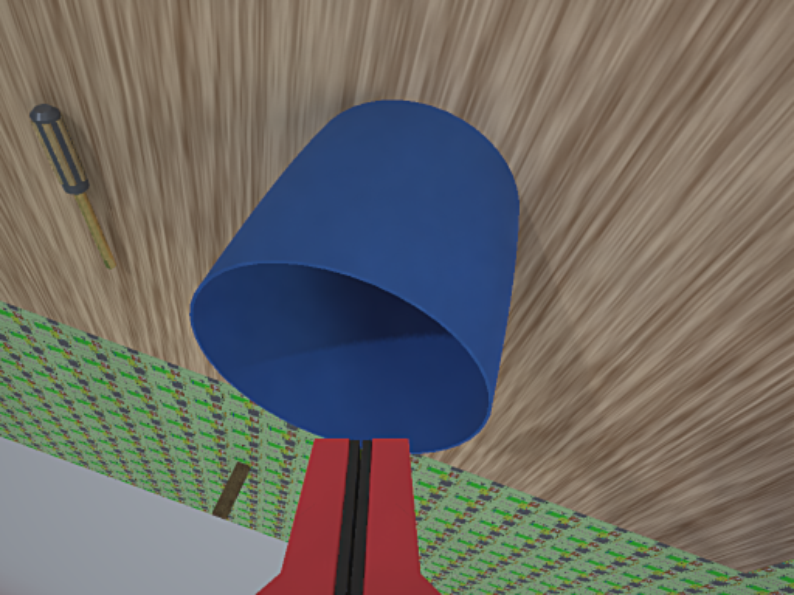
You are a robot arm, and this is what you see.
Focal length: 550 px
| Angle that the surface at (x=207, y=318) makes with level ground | 90° |
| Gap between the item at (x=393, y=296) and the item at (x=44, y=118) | 5.5 inches |
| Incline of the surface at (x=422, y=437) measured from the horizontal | 90° |
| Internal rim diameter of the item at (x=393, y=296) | 4.7 inches |
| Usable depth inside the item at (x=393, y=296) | 4.0 inches |
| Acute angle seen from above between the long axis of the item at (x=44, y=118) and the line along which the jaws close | 83° |
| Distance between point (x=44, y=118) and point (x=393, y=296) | 8.3 inches |
